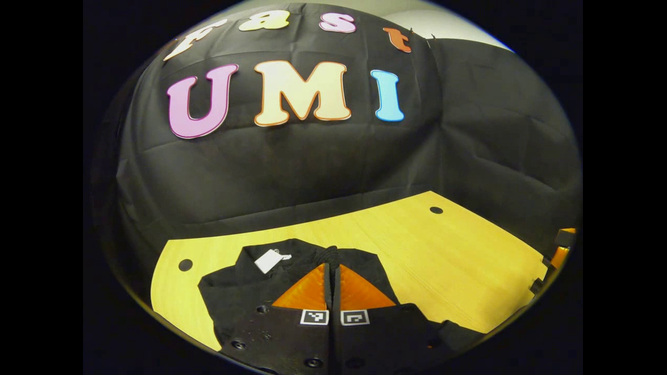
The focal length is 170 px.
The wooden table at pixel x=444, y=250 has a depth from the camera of 0.309 metres.
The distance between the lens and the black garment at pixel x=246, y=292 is 0.222 metres.
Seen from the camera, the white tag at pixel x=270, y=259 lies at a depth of 0.314 metres.
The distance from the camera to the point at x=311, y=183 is 0.615 metres.
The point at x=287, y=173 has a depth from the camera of 0.568 metres.
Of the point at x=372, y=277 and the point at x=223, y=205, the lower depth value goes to the point at x=372, y=277.
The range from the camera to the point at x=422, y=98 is 0.554 metres.
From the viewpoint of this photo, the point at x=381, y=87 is 0.512 metres away.
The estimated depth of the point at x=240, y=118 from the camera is 0.438 metres.
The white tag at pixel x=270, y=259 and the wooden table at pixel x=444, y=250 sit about 0.412 metres from each other.
